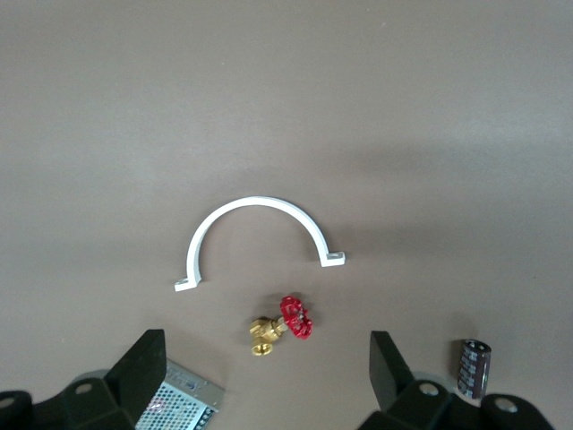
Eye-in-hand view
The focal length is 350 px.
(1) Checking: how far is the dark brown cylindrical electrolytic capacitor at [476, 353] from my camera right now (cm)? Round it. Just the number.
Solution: 40
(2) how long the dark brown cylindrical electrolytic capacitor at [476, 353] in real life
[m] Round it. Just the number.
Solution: 0.07
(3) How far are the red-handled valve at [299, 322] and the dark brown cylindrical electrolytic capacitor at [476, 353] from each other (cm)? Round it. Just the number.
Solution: 21
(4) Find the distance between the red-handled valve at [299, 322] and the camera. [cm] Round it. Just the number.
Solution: 38
